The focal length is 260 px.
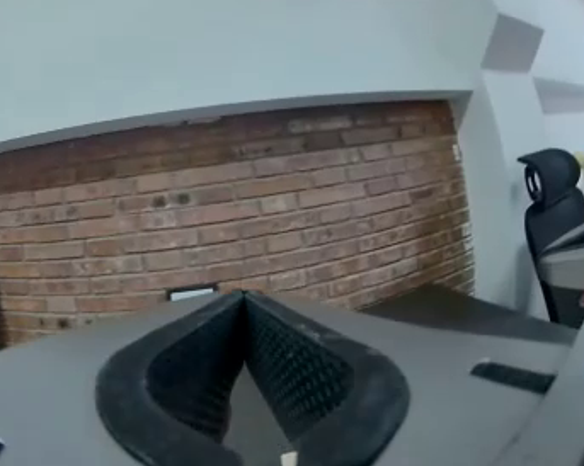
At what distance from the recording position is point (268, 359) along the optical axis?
0.330ft

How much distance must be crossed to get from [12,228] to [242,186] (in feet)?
2.576

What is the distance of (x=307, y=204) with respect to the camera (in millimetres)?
791

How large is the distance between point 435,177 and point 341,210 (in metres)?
0.408

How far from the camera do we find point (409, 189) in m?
0.887

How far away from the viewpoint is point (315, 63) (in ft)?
1.996

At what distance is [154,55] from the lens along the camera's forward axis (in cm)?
48.8

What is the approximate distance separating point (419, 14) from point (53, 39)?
123.4cm

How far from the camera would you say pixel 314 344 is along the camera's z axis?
3.12 inches

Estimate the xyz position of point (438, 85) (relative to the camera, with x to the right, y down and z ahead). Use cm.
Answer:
(51.1, -45.4, 73.2)

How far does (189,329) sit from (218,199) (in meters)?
0.673

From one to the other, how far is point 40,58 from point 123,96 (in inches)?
12.92

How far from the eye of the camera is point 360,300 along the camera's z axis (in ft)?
2.872

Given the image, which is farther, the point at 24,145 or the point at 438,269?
the point at 438,269

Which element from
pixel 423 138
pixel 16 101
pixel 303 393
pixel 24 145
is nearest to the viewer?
pixel 303 393

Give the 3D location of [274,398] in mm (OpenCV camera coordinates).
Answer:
(-4, 67, 99)

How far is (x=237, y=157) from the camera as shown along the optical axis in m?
0.716

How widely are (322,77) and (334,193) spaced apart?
0.352 m

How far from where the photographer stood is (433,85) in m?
0.726

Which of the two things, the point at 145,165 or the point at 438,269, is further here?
the point at 438,269

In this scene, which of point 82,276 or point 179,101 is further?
point 82,276

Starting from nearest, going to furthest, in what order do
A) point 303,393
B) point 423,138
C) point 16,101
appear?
point 303,393
point 16,101
point 423,138

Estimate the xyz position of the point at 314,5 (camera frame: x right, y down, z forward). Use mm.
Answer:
(101, -663, 584)
